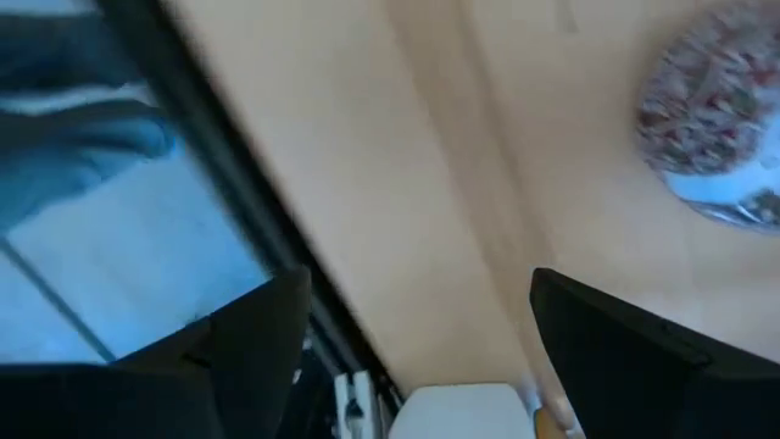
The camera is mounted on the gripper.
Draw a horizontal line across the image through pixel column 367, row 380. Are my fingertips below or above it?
Above.
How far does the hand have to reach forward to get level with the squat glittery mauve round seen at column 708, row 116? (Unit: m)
0.008 metres.
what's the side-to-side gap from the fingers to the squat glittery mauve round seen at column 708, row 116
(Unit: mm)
Right by 72 millimetres.
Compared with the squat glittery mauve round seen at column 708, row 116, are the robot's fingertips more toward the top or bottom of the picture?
Bottom.
